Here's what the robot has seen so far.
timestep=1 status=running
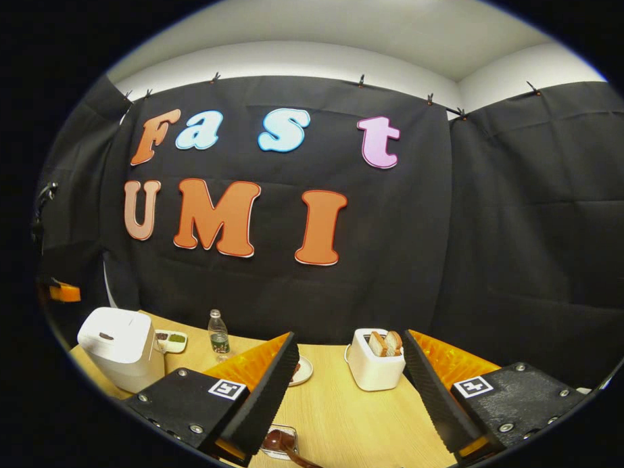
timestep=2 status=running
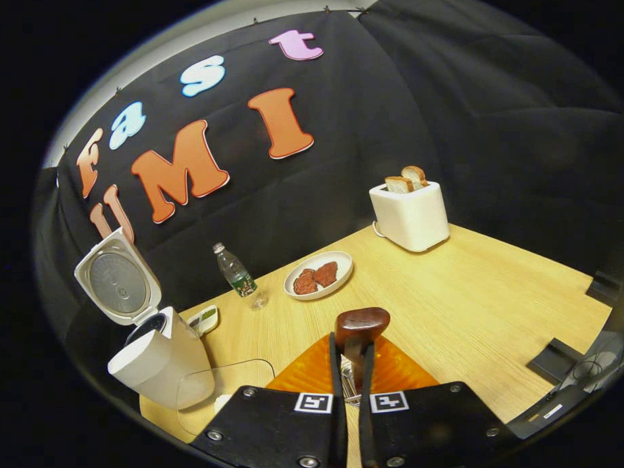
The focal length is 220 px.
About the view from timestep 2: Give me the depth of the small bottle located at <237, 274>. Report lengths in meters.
0.548

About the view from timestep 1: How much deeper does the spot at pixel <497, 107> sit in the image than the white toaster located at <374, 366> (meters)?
0.092

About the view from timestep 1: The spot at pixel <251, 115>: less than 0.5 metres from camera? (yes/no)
no

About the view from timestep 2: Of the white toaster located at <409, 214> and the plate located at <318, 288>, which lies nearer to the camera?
white toaster

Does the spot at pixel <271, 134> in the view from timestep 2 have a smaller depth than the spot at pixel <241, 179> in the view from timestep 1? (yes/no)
yes

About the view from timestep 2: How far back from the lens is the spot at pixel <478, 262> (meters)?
0.350

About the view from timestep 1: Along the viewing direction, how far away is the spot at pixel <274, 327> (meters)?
0.809

